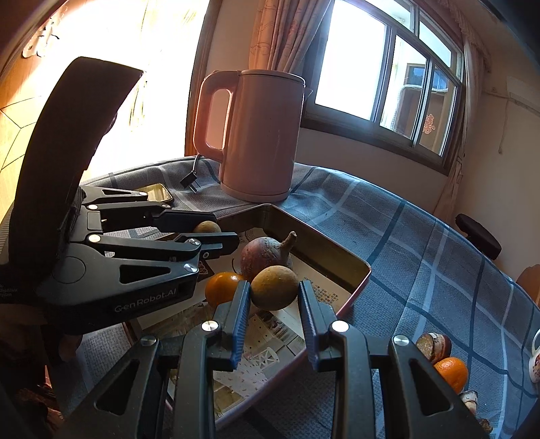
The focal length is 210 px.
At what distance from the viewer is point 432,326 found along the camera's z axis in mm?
175

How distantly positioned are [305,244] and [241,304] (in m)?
0.152

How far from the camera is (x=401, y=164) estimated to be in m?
1.349

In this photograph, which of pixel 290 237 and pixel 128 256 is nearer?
pixel 128 256

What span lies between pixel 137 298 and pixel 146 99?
1151 millimetres

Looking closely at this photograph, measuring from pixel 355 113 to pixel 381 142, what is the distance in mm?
270

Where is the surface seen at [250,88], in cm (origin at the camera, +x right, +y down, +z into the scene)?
(-3.4, -22.5, 26.6)

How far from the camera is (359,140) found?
3.784ft

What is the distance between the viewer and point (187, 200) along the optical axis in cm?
32.1

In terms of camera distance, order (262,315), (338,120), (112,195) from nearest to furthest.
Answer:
(112,195) → (262,315) → (338,120)

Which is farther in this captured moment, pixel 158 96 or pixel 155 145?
pixel 155 145

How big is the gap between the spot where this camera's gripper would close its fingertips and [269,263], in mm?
47

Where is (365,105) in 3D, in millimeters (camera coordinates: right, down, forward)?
(633, -863, 1112)

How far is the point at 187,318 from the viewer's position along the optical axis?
156mm

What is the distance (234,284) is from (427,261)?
30.0 centimetres

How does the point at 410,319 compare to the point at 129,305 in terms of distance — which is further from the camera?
the point at 410,319

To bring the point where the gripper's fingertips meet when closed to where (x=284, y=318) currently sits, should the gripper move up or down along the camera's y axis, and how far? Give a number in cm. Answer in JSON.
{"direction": "down", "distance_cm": 4.1}

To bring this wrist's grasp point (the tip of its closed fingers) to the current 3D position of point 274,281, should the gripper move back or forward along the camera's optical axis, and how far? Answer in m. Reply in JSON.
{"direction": "back", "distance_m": 0.019}

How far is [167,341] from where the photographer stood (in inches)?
2.72

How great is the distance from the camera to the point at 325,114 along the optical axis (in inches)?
41.44

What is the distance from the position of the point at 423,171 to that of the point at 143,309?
207.0cm

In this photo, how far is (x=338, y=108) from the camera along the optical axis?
1090 millimetres

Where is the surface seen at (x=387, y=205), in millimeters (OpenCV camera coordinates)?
(214, -50, 342)

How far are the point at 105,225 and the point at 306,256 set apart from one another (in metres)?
0.208

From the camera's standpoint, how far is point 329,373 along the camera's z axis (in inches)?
5.31

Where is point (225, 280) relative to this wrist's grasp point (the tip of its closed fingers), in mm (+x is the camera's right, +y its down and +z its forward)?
(-39, 2, 31)

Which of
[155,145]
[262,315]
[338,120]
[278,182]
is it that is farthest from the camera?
[338,120]
